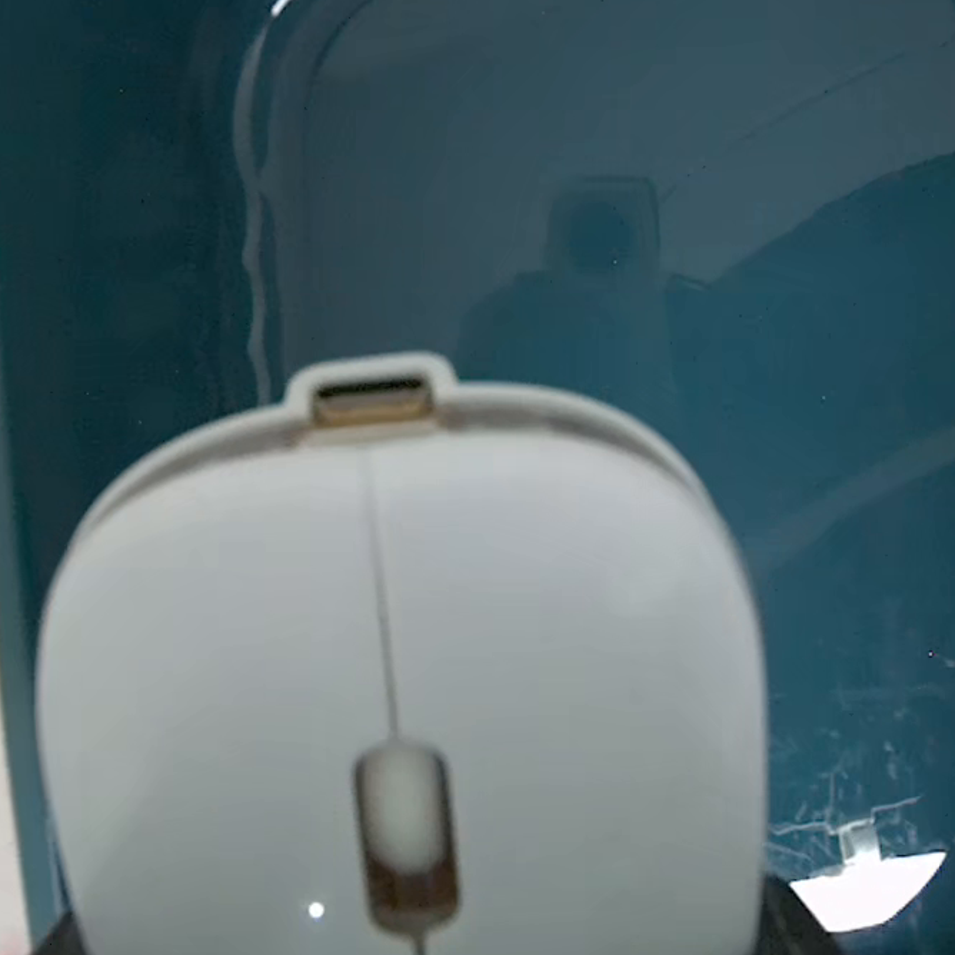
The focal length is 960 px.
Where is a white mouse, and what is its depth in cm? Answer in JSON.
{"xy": [405, 636], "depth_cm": 6.9}
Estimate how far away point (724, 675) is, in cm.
7.2
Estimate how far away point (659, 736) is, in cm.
7.1
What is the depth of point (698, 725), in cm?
7.2
